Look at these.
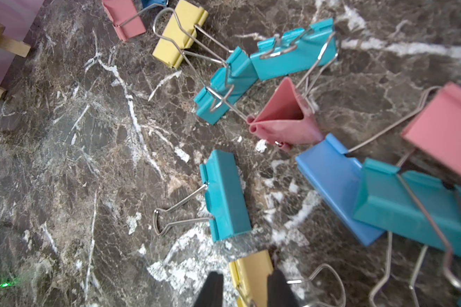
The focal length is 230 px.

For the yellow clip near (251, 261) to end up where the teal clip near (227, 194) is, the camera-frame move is 13 mm left, 31 mm up and 15 mm forward.
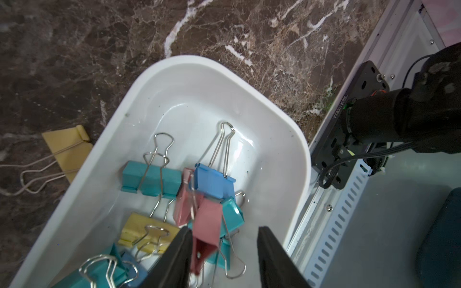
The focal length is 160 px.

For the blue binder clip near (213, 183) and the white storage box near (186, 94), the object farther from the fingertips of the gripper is the white storage box.
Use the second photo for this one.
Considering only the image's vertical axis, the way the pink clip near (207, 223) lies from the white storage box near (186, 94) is down.
